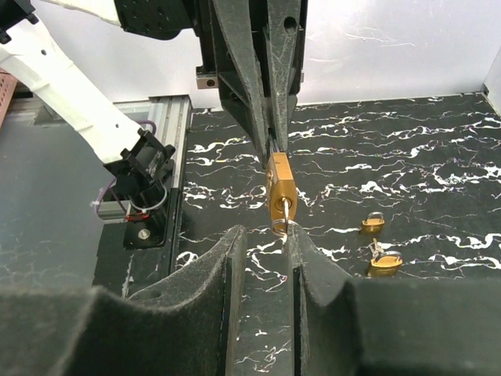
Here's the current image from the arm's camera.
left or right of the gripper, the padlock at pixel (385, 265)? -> Right
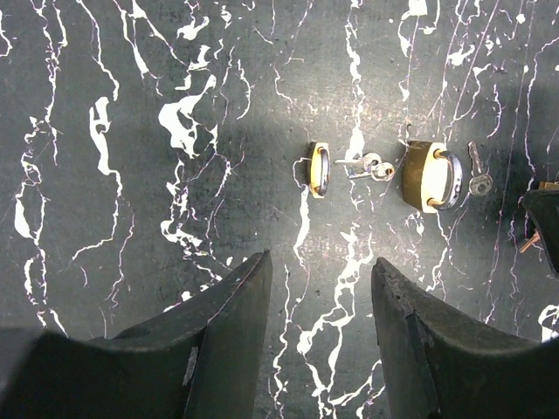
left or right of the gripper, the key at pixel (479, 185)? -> Right
